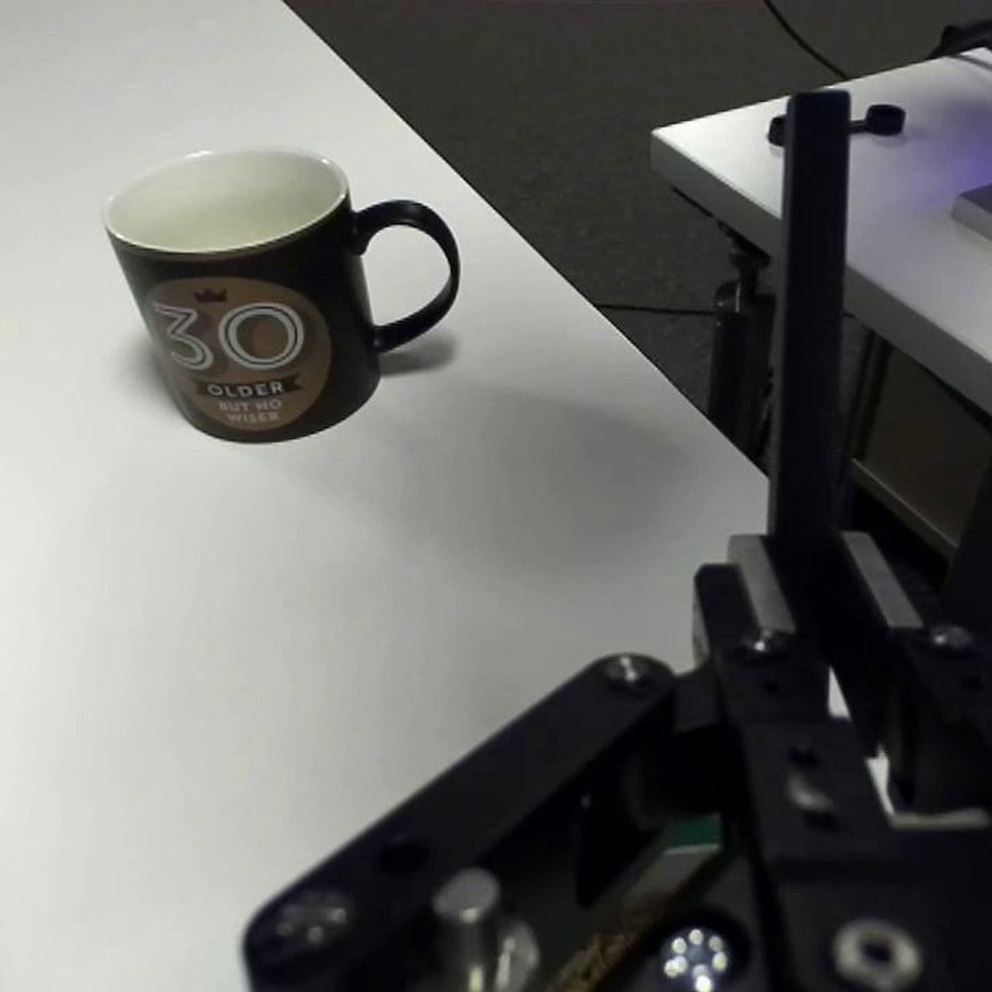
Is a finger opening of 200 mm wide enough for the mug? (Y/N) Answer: Y
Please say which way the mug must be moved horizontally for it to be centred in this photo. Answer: right
